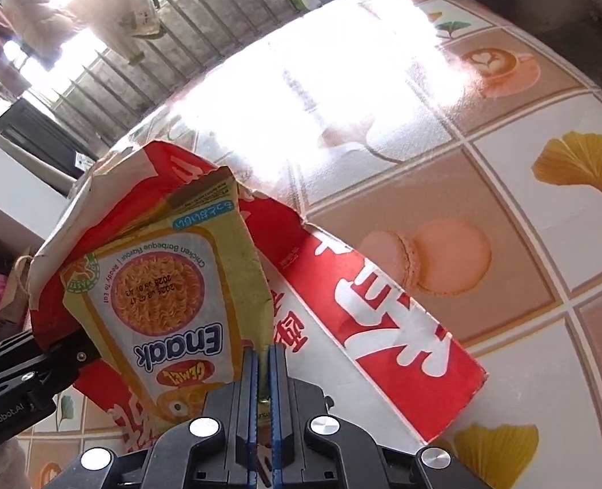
farther object (the yellow snack packet at column 174, row 308 | the surface at column 134, row 140): the surface at column 134, row 140
camera depth of the surface at column 192, row 58: 2.002 meters
z offset the surface at column 268, row 76 from the surface at column 140, row 165: 0.199 meters
the surface at column 66, row 229 camera depth: 0.114 meters
the surface at column 399, row 103 camera range: 0.201 meters
